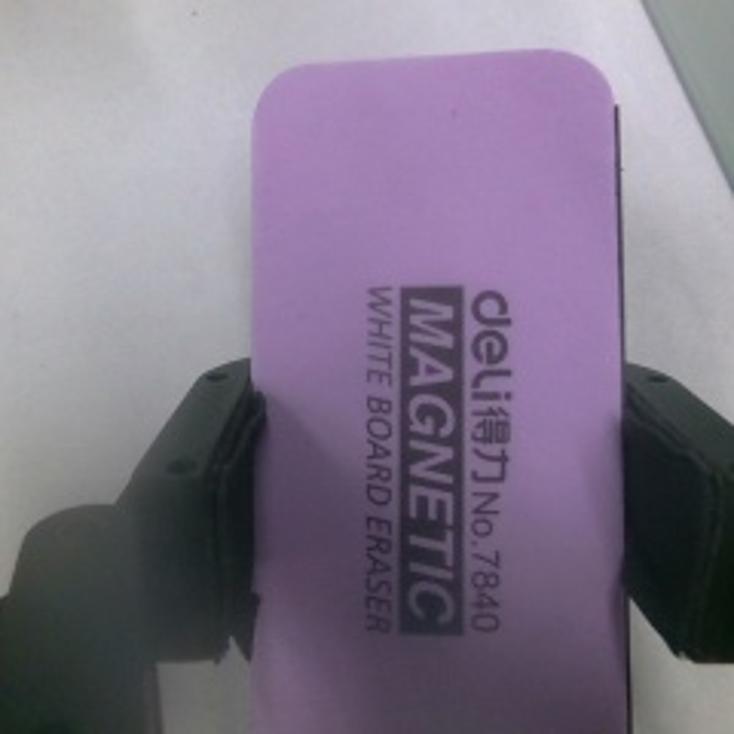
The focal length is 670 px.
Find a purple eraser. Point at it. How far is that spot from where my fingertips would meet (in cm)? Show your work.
Where the fingertips would meet: at (421, 417), depth: about 11.2 cm
Purple eraser: at (438, 307), depth: about 8.0 cm
Forward = object depth - fingertip depth = 8.0 - 11.2 = -3.2 cm
Right of the fingertips: about 0.0 cm
Down from the fingertips: about -1.6 cm
Straight-line distance = sqrt(forward^2 + right^2 + down^2) = sqrt((-3.2)^2 + 0.0^2 + (-1.6)^2) = 3.6 cm
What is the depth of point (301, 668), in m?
0.078
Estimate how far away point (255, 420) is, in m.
0.080
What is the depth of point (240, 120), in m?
0.145
